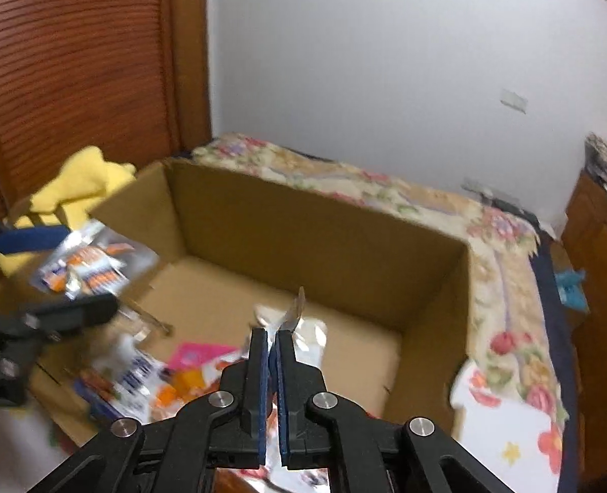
- estimated depth of pixel (405,226) (inches): 9.3
- farther from camera (the box at (317,204) vs pixel (119,35)): pixel (119,35)
- pixel (81,341) camera range (inches): 9.2
- sensor-to-pixel (128,343) distance (inches): 9.1
- depth reading for pixel (491,85) (inches): 53.1
